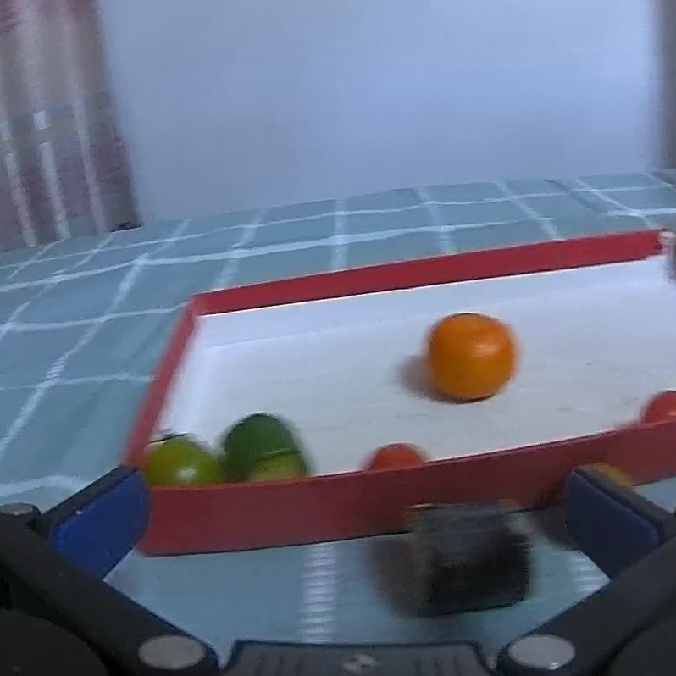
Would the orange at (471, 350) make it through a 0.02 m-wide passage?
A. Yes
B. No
B
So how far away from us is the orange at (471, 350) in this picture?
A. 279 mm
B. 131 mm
A
